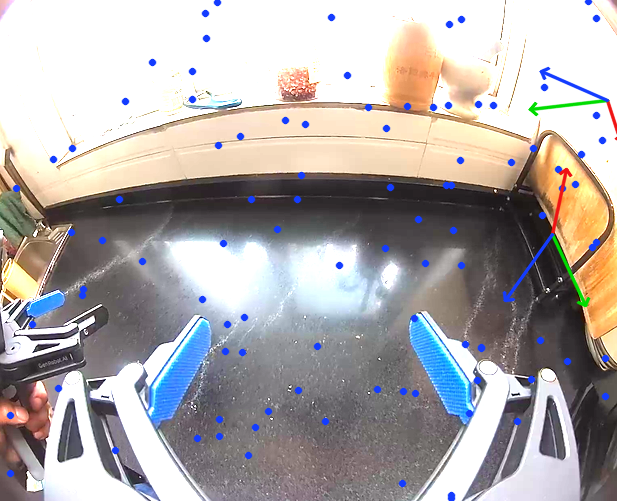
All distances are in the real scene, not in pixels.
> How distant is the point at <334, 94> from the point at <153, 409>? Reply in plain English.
Just about 41.1 cm.
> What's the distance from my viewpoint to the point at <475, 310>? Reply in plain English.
Approximately 29.7 cm.
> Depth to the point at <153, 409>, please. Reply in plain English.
Roughly 5.4 cm from the viewpoint.
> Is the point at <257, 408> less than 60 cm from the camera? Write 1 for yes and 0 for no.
1
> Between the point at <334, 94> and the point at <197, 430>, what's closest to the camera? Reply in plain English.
It looks like the point at <197, 430> is nearer.
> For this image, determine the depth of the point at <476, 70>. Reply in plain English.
The point at <476, 70> sits about 21.7 cm away.
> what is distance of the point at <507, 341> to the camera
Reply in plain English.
Estimated at 26.1 cm.
